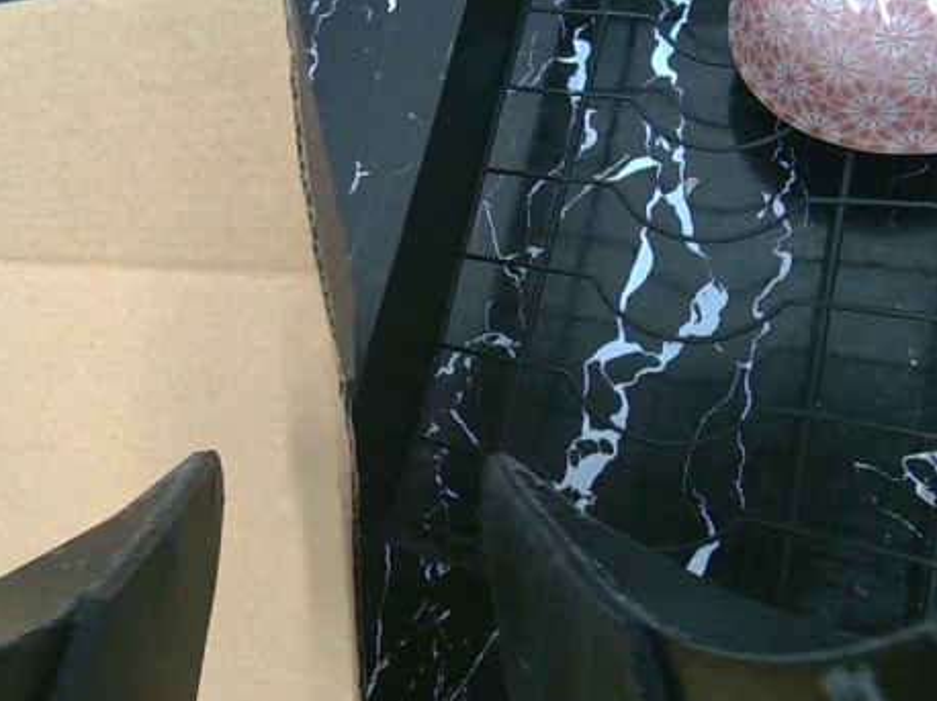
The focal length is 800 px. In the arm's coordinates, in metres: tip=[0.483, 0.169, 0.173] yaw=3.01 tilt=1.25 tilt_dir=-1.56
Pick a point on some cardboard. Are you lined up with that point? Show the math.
Cardboard: pixel (13, 274)
Going straight down, the gripper lands at: (538, 560)
Gap right in the picture ≈ -0.096 m
Gap up in the picture ≈ 0.061 m
Picture right, in the arm's axes = (cos(yaw), sin(yaw)) = (cos(3.01), sin(3.01)) = (-0.991, 0.131)
Picture up, in the arm's axes = (-sin(yaw), cos(yaw)) = (-0.131, -0.991)
Move = gap right × picture right + gap up × picture up = -0.096 × (-0.991, 0.131) + 0.061 × (-0.131, -0.991) = (0.087, -0.073) m
New position = tip + move = (0.483, 0.169) + (0.087, -0.073) = (0.570, 0.096) m
Length of the move = √(0.087² + (-0.073)²) = 0.114 m
Lined up (within 0.02 m)? 0.114 ≥ 0.02, so no
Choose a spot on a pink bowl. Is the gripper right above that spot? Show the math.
Pink bowl: pixel (868, 35)
Going straight down, the gripper lands at: (538, 560)
Gap right in the picture ≈ 0.121 m
Gap up in the picture ≈ 0.134 m
Picture right, in the arm's axes = (cos(yaw), sin(yaw)) = (cos(3.01), sin(3.01)) = (-0.991, 0.131)
Picture up, in the arm's axes = (-sin(yaw), cos(yaw)) = (-0.131, -0.991)
Move = gap right × picture right + gap up × picture up = 0.121 × (-0.991, 0.131) + 0.134 × (-0.131, -0.991) = (-0.137, -0.117) m
New position = tip + move = (0.483, 0.169) + (-0.137, -0.117) = (0.346, 0.052) m
Length of the move = √((-0.137)² + (-0.117)²) = 0.180 m
Lined up (within 0.02 m)? 0.180 ≥ 0.02, so no
